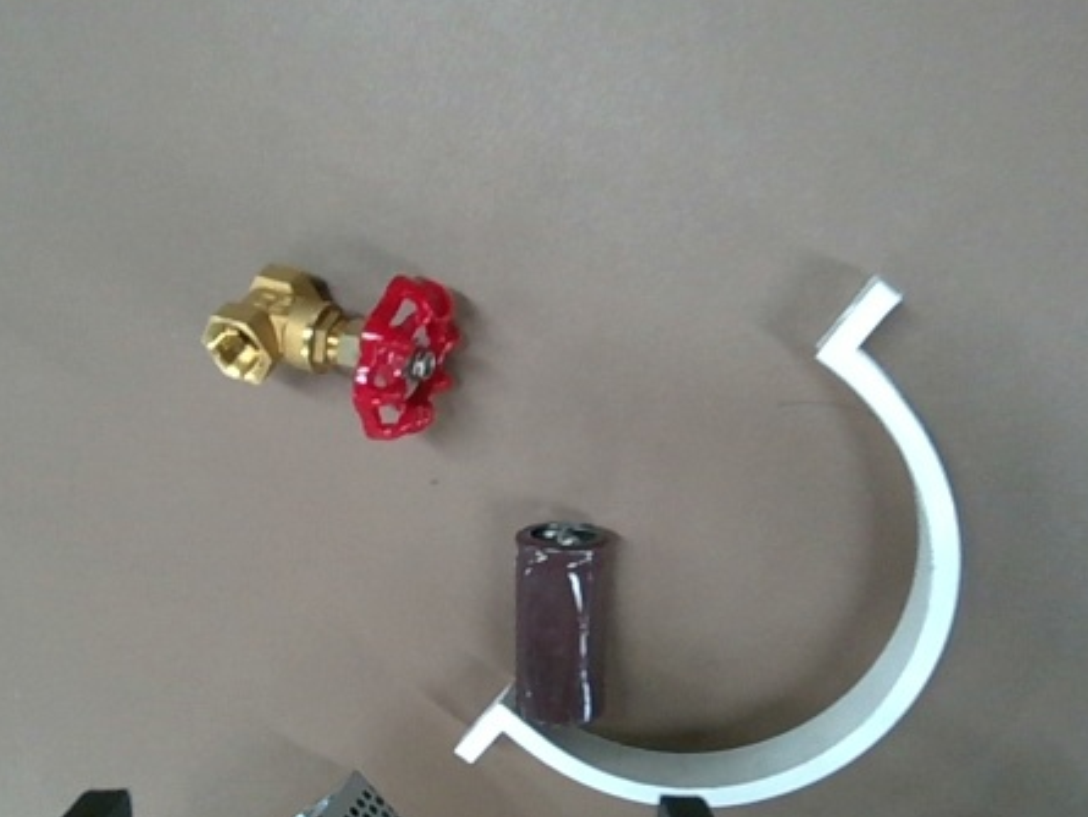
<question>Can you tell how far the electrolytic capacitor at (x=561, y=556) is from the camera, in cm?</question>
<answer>That's 29.6 centimetres.</answer>
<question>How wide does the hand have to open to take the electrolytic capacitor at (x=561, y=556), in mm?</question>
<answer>Something like 29 millimetres.</answer>
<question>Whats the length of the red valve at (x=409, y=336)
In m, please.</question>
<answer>Probably 0.048 metres.</answer>
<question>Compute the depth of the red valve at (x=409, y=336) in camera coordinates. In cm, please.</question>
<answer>Depth: 27.6 centimetres.</answer>
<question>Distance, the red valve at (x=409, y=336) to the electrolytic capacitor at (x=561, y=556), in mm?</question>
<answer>About 82 millimetres, straight-line.</answer>
